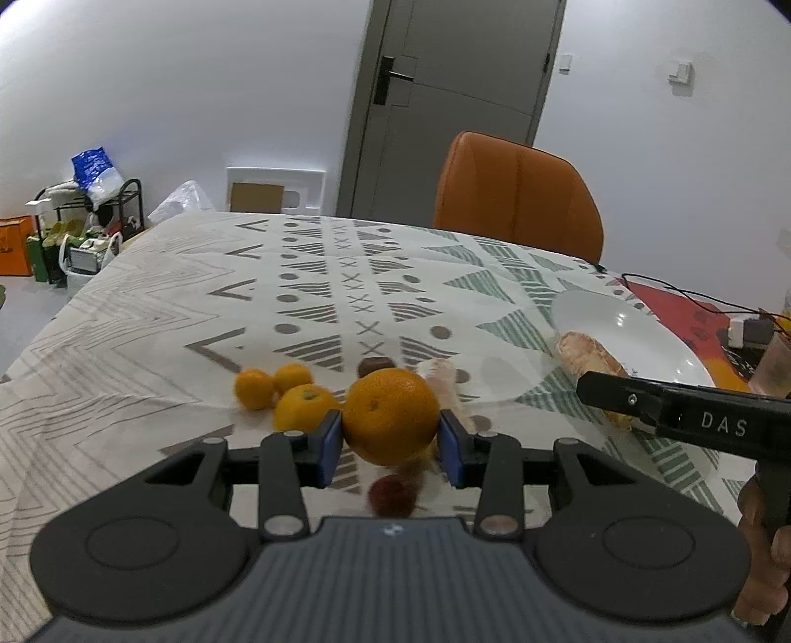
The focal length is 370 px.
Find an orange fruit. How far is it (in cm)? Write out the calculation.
Position in the image: (391, 409)
Endpoints: (368, 374), (410, 458)
Size in pixels = √((410 − 368)² + (458 − 374)²) = 94 px
True size ≈ 3.7 cm
Distance from the camera = focal length × true size / size in pixels = 370 × 3.7 / 94 = 14.6 cm
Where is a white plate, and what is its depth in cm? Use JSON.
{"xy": [649, 351], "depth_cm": 33.7}
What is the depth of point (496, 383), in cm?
27.2
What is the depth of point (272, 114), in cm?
134.6
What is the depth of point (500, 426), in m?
0.236
